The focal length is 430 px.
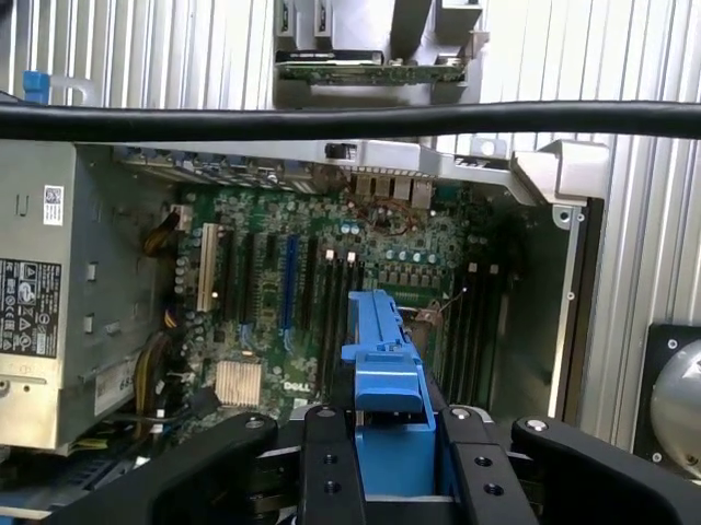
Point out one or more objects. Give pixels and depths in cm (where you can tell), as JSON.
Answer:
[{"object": "disk", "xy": [378, 329]}, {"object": "motherboard", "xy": [330, 284], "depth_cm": 42.7}, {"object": "power-supply box", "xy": [56, 296], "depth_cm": 28.6}]

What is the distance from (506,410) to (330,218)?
242 millimetres

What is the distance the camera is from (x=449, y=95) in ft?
1.378

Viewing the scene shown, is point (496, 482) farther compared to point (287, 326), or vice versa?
point (287, 326)

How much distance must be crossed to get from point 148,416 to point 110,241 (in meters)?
0.151

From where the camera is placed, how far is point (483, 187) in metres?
0.314

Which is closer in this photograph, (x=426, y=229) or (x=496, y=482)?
(x=496, y=482)

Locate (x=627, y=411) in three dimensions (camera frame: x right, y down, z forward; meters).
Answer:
(0.289, 0.151, 0.445)

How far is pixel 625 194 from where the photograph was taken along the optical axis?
43.2 centimetres

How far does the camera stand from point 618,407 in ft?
1.458

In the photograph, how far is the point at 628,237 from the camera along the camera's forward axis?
0.434 metres

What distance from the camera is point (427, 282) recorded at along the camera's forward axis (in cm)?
42.1

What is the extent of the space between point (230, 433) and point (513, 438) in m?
0.068

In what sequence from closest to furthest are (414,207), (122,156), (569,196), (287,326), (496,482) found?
1. (496,482)
2. (569,196)
3. (122,156)
4. (414,207)
5. (287,326)

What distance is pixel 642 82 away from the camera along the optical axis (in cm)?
42.6

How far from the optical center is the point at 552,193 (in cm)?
27.3

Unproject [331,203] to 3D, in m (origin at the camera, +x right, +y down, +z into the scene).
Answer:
(-0.019, -0.062, 0.426)

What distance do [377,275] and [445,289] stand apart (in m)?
0.069
